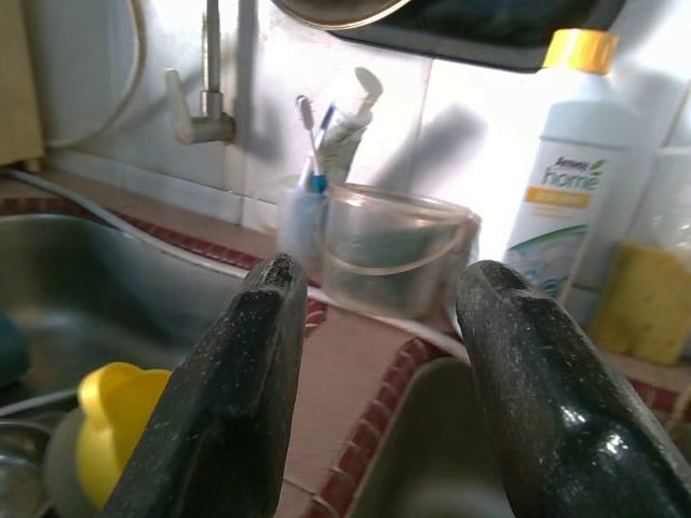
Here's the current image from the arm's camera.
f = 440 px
1. Which one is closer up, pixel (673, 288) or pixel (274, 171)?
pixel (673, 288)
2. Give me the depth of pixel (377, 289).
33.8 centimeters
3. I wonder if pixel (133, 53) is further away from the camera than pixel (648, 141).
yep
4. Nearer to camera: pixel (51, 122), or pixel (294, 194)?
pixel (294, 194)
5. For the log: distance between pixel (294, 194) and pixel (274, 171)?
9.5 centimeters
6. For the log: distance between pixel (133, 53) and pixel (648, 141)?
53.8 centimeters
